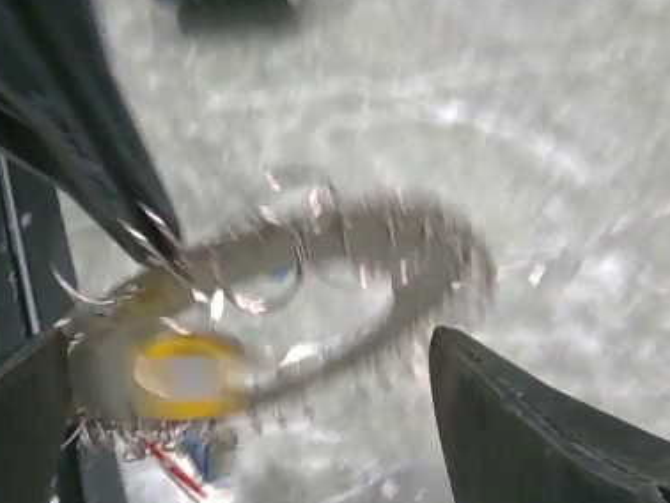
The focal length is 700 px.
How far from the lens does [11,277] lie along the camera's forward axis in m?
0.438

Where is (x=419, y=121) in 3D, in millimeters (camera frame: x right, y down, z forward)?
(53, -84, 455)

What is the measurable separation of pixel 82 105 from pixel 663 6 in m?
0.446

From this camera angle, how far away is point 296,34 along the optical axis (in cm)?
50.3

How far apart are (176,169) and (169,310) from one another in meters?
0.315

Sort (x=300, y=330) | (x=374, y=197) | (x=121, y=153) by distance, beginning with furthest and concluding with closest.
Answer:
(x=374, y=197)
(x=300, y=330)
(x=121, y=153)

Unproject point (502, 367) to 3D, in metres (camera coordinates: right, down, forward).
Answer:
(0.028, 0.020, 0.120)

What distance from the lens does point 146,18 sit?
1.741 feet

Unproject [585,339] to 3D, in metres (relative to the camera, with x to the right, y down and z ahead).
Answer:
(0.132, 0.046, 0.380)

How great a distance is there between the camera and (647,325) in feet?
1.245

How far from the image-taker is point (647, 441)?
0.090 meters

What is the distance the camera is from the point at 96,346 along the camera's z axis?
6.20 inches

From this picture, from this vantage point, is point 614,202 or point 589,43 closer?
point 614,202

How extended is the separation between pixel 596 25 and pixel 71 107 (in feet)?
1.381

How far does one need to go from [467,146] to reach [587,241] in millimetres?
93

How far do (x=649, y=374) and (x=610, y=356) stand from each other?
0.065ft

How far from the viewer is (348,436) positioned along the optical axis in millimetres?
370

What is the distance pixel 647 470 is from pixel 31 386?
96mm

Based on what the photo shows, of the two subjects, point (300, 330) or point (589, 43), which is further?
point (589, 43)

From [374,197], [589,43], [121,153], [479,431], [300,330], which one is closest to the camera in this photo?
[479,431]

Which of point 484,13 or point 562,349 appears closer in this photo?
point 562,349

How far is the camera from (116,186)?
146 millimetres

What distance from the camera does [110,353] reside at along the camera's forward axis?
159 millimetres
